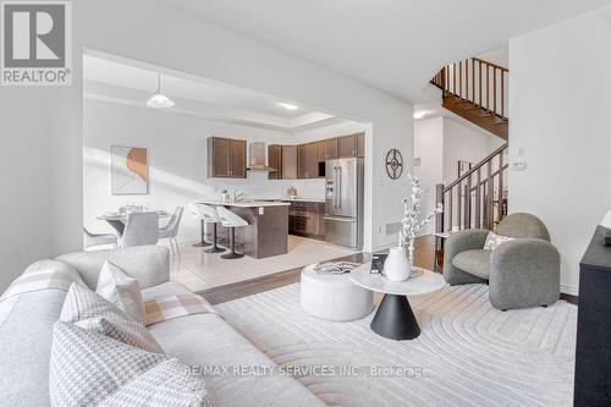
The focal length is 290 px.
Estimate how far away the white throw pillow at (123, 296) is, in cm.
142.2
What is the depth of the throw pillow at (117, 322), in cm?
97.4
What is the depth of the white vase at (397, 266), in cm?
218.8
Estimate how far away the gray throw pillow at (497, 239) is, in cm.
315.7
